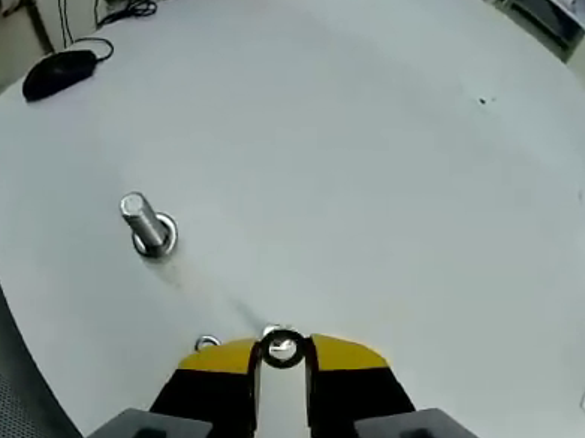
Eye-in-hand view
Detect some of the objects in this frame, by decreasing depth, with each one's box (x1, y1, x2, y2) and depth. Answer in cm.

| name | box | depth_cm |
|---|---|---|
| black computer mouse | [22, 49, 100, 102] | 30.8 |
| silver metal bolt | [120, 191, 177, 259] | 20.6 |
| silver metal bolt | [260, 324, 296, 359] | 12.2 |

